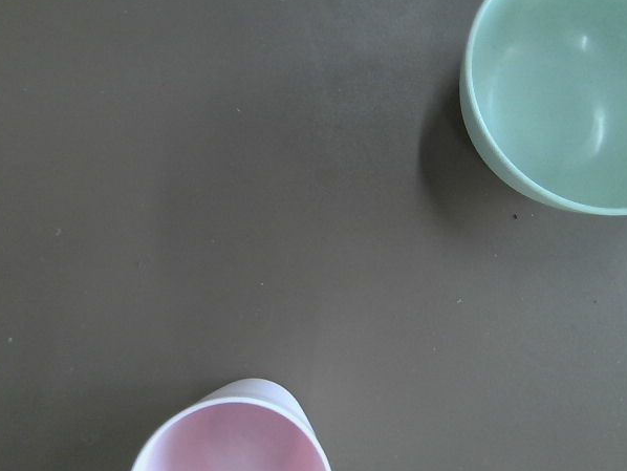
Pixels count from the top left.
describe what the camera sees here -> A pale pink cup at the bottom edge and a mint green bowl at the top right, both partly cut off, on a plain dark grey-brown surface.
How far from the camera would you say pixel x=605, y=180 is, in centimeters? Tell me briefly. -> Looks like 25.1 centimeters.
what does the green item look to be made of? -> Smooth plastic, by the look of it
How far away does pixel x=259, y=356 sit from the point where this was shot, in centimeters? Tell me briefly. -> 26.5 centimeters from the camera.
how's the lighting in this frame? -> It's fairly dim and soft, but things are still easy to make out.
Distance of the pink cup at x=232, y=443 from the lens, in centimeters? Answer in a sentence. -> It's about 25.8 centimeters away.
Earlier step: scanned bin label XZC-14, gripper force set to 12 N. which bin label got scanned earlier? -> XZC-14
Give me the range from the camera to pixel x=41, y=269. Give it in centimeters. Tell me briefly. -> About 26.6 centimeters from the camera.
